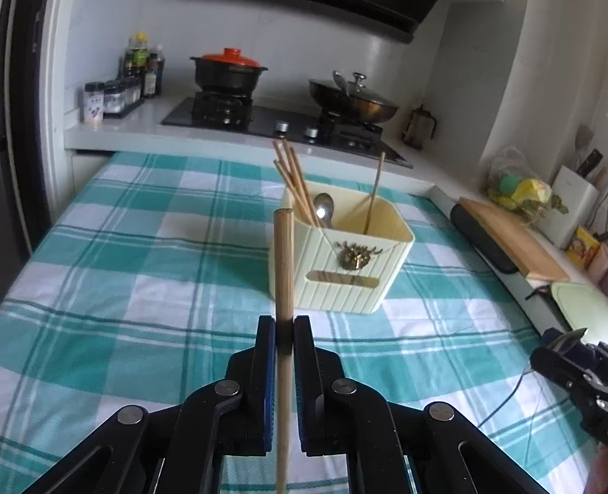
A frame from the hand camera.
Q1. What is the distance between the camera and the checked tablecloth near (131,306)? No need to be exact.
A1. Estimated at 33 centimetres.

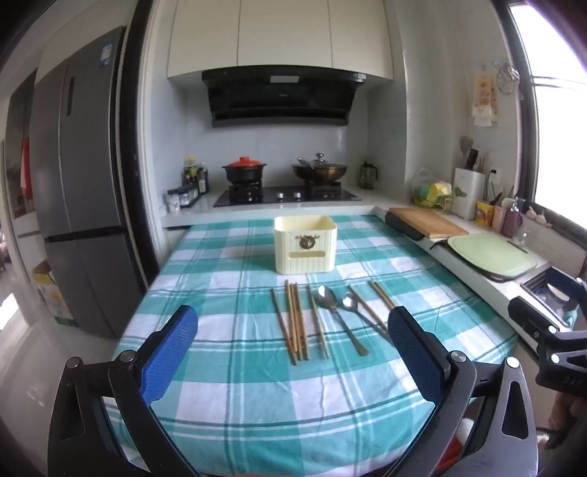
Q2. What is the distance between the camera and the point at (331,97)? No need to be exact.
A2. Estimated at 118 centimetres.

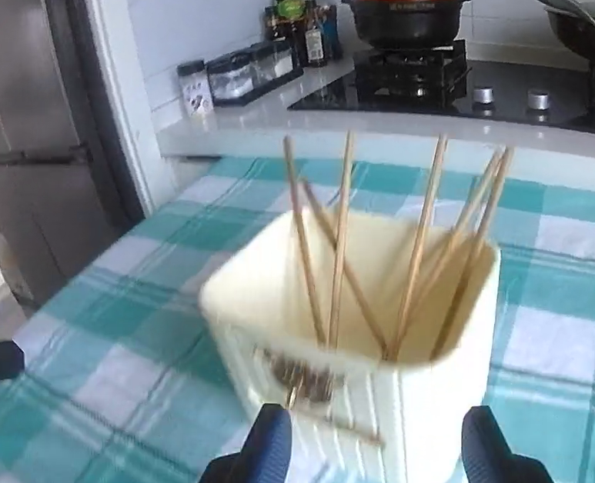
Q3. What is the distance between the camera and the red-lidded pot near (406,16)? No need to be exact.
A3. Estimated at 77 centimetres.

